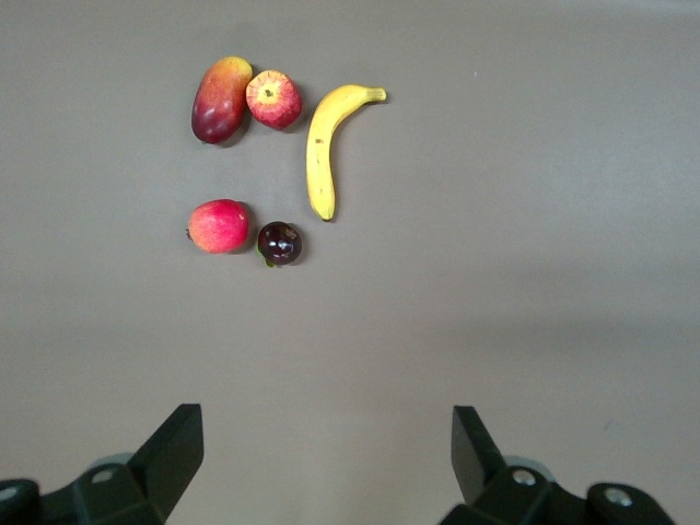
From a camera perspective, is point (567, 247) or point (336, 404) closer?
point (567, 247)

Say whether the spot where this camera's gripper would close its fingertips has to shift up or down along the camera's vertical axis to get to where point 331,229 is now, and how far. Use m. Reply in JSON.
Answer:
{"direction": "up", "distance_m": 0.117}

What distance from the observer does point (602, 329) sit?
591mm

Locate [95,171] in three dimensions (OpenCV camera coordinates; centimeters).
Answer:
(-39.0, -14.5, 63.6)

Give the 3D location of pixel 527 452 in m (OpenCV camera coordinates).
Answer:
(0.257, 0.273, 0.620)

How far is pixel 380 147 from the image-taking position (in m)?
0.59

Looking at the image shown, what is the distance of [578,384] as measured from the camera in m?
0.60

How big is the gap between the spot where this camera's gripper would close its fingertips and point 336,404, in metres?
0.50

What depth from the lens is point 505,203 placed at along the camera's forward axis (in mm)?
585

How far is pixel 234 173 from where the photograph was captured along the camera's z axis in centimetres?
61.7

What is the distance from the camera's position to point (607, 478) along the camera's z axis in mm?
613

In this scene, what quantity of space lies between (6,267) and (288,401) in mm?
497

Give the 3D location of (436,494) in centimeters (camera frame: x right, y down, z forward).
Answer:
(12.7, 34.7, 64.1)

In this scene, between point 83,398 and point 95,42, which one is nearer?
point 95,42

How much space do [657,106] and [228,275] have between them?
63.4 centimetres

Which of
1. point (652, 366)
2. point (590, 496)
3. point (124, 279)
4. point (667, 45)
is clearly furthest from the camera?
point (124, 279)

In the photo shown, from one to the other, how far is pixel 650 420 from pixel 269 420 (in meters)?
0.56

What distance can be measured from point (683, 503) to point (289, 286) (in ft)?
2.13

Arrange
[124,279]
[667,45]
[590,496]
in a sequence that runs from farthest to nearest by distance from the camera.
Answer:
[124,279], [667,45], [590,496]

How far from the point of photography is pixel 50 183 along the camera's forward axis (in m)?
0.65

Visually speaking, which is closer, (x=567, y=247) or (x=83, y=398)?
(x=567, y=247)

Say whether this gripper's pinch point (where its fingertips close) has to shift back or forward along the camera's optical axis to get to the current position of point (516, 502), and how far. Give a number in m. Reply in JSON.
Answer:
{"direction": "back", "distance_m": 0.069}

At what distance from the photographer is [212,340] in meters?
0.65

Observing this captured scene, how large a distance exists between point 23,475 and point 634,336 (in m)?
0.99

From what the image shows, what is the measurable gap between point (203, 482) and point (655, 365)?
702 millimetres

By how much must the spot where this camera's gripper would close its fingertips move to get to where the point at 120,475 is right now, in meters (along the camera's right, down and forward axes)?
(-0.048, -0.010, -0.059)

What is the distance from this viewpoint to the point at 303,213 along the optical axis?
0.61 m
